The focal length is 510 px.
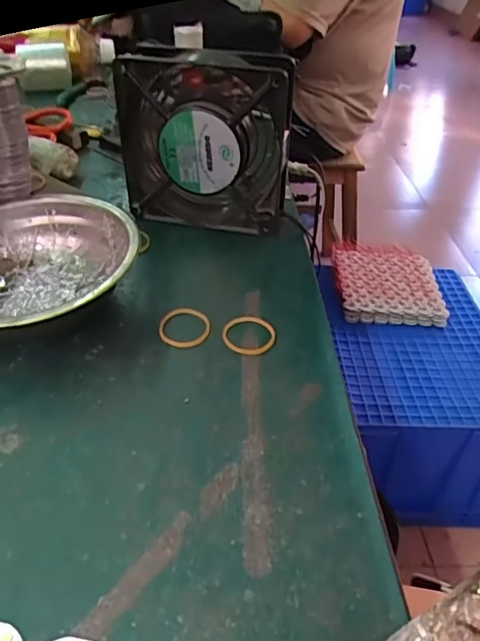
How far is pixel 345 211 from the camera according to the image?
4.430 ft

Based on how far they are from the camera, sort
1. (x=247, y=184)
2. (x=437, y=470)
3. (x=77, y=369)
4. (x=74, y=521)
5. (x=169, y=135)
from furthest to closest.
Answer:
(x=437, y=470), (x=247, y=184), (x=169, y=135), (x=77, y=369), (x=74, y=521)

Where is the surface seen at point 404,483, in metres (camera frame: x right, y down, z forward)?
(0.301, 0.299, 0.934)

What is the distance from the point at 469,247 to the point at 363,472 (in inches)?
87.97

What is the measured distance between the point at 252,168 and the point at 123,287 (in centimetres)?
14.5

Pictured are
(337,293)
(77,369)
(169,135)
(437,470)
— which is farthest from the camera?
(337,293)

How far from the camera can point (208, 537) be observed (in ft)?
0.684

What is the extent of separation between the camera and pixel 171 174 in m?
0.384

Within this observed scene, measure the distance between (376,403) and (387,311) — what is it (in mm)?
245

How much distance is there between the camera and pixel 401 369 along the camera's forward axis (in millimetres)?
985

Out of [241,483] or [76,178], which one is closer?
[241,483]

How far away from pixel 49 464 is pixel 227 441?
0.269ft

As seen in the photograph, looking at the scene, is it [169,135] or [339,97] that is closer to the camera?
[169,135]

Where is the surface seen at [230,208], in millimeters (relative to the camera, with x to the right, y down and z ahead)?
(-7, -86, 392)

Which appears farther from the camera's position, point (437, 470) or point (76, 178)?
point (437, 470)

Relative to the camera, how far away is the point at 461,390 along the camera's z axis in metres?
0.945

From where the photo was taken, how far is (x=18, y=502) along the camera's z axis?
0.217 m

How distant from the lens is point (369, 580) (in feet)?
0.645

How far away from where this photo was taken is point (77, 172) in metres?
0.472

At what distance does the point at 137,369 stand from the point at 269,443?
0.086 m

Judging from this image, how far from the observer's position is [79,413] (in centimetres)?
25.7

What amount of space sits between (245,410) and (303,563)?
0.081 m

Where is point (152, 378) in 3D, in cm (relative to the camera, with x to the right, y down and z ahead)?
(-4.8, 3.2, 27.8)
